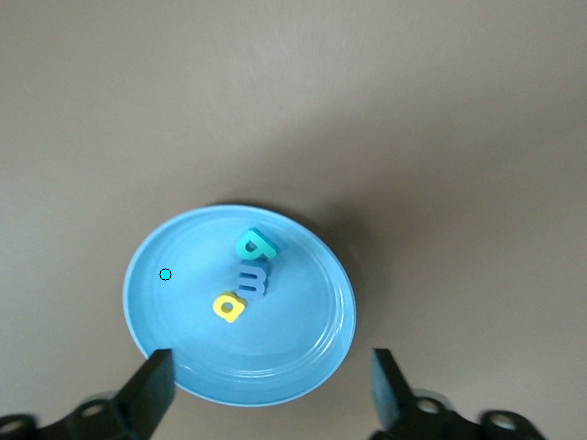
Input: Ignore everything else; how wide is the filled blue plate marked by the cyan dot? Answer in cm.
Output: 19.6
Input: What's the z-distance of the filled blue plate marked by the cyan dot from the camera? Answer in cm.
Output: 30.6
